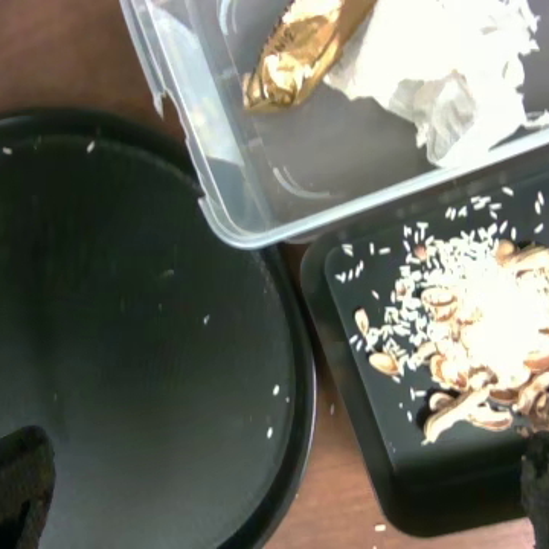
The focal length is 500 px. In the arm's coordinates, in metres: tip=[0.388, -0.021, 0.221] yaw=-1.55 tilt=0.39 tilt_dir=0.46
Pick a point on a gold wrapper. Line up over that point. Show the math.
Gold wrapper: pixel (314, 29)
Spot straight below the gripper: (349, 302)
Offset right in the picture: about -0.021 m
Offset up in the picture: about 0.158 m
Picture right, in the arm's axes = (cos(yaw), sin(yaw)) = (cos(-1.55), sin(-1.55)) = (0.021, -1.000)
Picture up, in the arm's axes = (-sin(yaw), cos(yaw)) = (1.000, 0.021)
Move = offset right * picture right + offset up * picture up = -0.021 * (0.021, -1.000) + 0.158 * (1.000, 0.021) = (0.158, 0.024) m
New position = tip + move = (0.388, -0.021) + (0.158, 0.024) = (0.546, 0.003) m
Length of the move = sqrt(0.158^2 + 0.024^2) = 0.160 m
Already lined up (within 0.02 m)? 0.160 >= 0.02, so no
